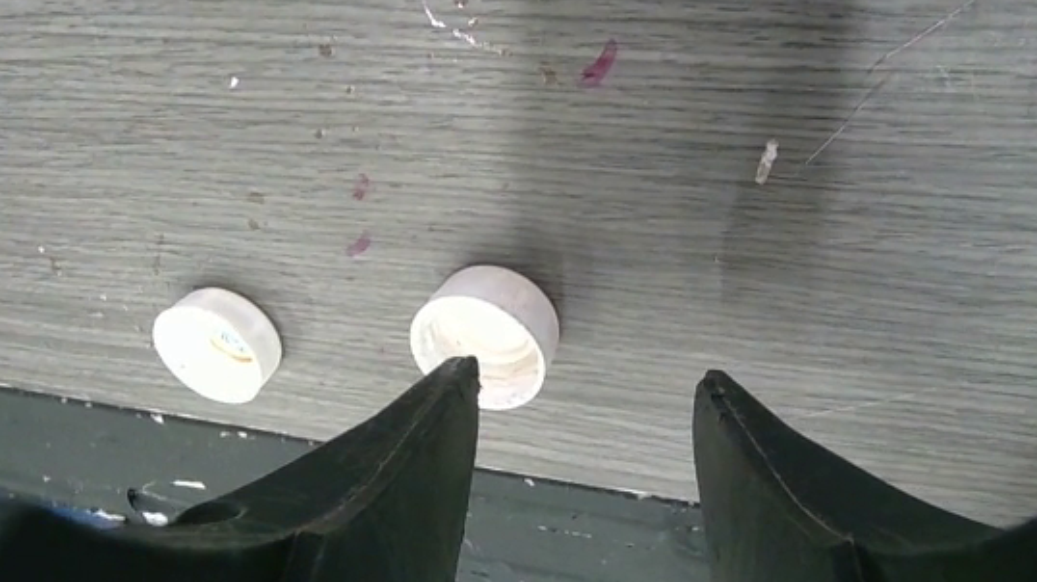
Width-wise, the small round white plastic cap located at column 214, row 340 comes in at 3 cm.
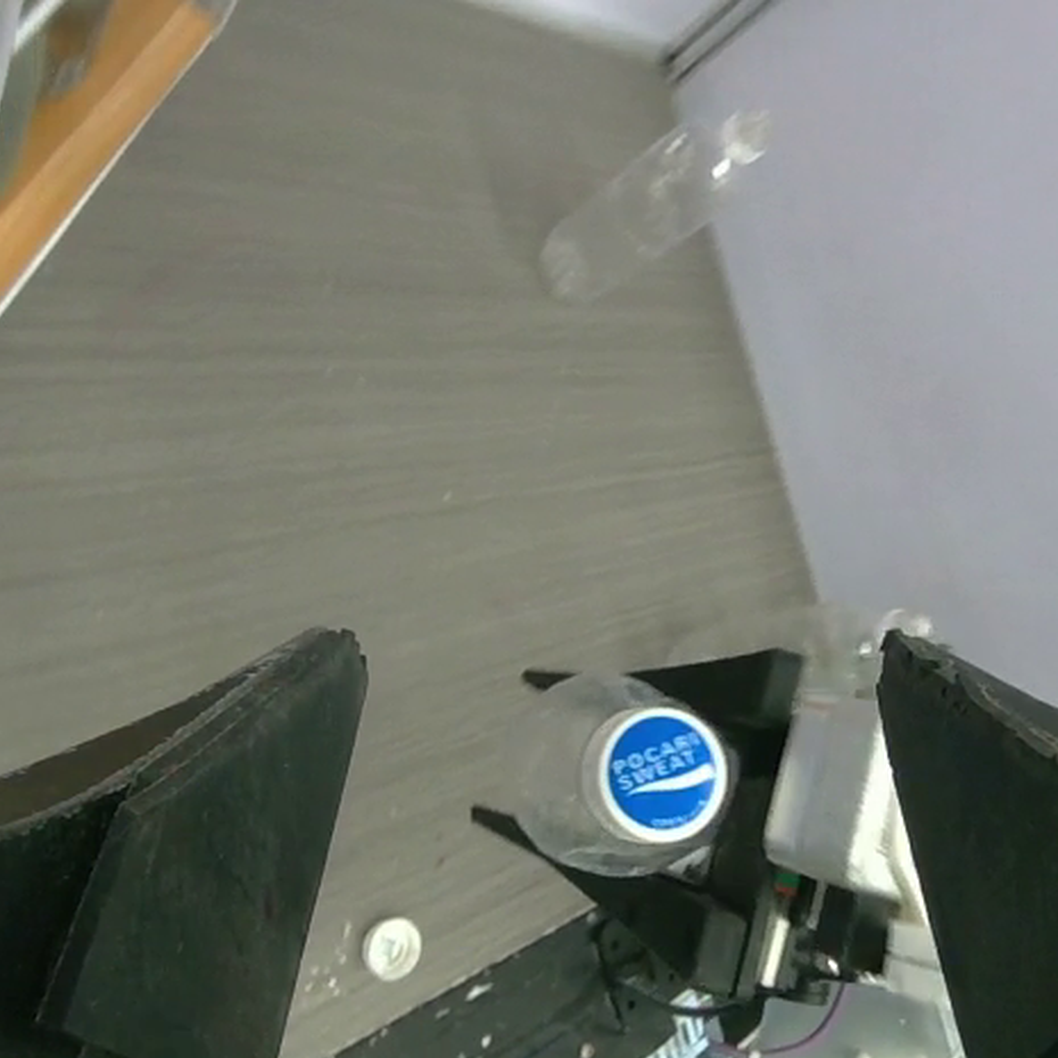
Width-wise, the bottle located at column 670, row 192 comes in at 6 cm.
